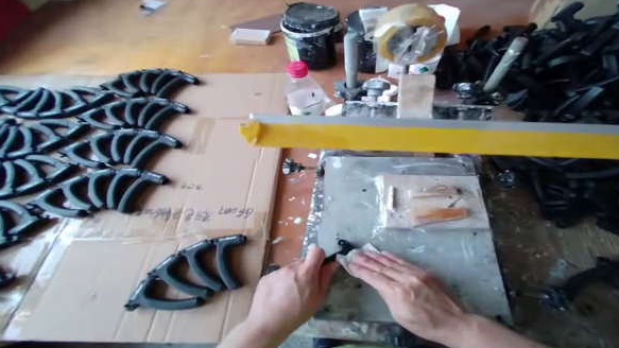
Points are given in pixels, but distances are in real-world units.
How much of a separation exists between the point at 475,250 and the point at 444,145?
0.387m

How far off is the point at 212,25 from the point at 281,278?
964 mm

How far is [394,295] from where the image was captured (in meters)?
0.371

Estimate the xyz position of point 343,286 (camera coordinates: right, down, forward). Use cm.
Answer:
(4.7, 19.3, 45.4)

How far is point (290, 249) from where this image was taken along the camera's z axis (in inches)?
21.83

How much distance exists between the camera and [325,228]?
499mm

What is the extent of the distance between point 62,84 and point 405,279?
3.079 feet

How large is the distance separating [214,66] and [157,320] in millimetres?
706

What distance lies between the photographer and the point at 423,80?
0.396 m

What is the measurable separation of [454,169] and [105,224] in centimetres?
59.9

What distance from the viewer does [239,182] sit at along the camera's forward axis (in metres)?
0.627

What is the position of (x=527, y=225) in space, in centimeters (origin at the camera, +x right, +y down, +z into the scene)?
(35.8, 11.3, 52.4)

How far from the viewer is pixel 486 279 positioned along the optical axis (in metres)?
0.435

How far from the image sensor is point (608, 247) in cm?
50.7

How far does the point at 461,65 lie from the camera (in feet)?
2.156

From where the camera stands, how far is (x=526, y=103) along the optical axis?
618 mm

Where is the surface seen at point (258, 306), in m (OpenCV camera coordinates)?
(-0.054, 0.192, 0.395)

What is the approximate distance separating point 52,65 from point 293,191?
2.723 ft
